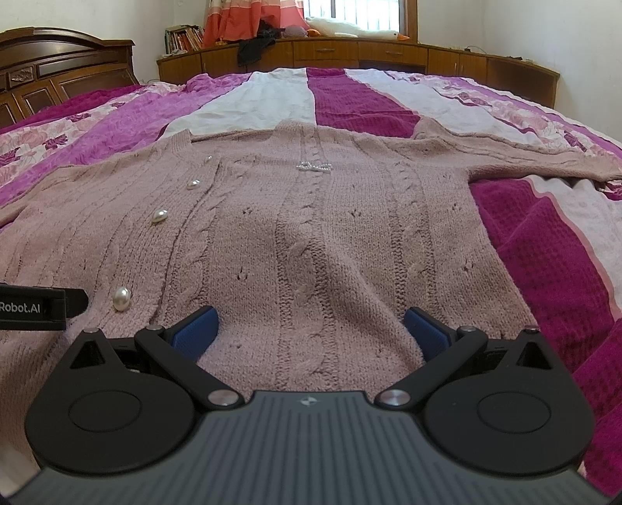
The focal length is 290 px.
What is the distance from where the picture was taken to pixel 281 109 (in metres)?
0.474

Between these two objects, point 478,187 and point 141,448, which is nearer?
point 141,448

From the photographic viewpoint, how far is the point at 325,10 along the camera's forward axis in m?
2.067

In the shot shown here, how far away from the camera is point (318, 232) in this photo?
18.4 centimetres

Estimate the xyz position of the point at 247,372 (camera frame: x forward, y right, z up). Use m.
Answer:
(0.131, -0.031, -0.063)

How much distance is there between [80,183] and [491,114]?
0.671 metres

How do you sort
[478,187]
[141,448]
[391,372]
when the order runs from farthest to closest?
[478,187], [391,372], [141,448]

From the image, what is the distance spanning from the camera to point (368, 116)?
1.290 feet

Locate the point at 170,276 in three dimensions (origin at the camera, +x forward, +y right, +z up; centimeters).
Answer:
(17.6, -9.2, -2.1)

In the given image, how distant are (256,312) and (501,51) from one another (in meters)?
2.975

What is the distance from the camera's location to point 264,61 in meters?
1.952

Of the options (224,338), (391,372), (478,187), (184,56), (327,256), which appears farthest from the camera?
(184,56)

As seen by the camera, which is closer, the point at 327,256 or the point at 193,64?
the point at 327,256

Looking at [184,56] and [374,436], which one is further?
[184,56]

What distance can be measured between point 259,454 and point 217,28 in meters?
2.764

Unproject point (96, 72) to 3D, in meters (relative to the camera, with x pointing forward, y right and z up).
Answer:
(1.075, -1.198, 0.962)

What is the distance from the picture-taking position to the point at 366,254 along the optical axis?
171mm

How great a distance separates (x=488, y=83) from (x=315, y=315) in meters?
2.451

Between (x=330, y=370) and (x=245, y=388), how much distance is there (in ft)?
0.136

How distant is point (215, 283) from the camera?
172mm

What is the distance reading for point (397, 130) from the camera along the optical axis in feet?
1.126

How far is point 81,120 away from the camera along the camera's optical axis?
0.686 metres

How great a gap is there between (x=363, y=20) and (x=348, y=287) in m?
2.950
